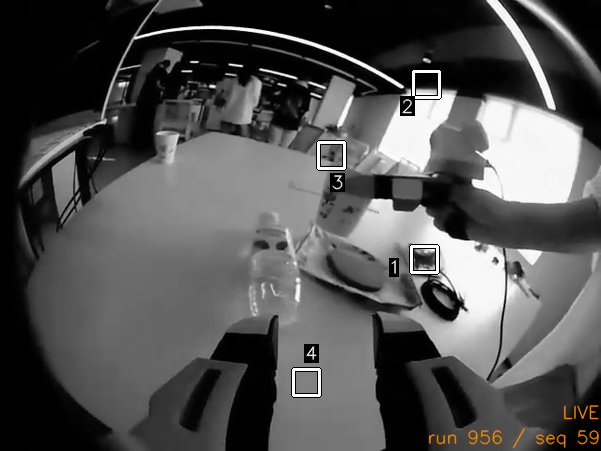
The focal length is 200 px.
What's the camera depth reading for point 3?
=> That's 332.2 cm.
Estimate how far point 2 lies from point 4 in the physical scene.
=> Around 466.6 cm.
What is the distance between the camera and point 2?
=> Roughly 278.6 cm from the viewpoint.
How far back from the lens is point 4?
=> The camera is 14.6 cm from point 4.
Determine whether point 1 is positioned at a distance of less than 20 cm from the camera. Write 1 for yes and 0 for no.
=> 0
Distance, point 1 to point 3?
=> It's about 322.2 cm.
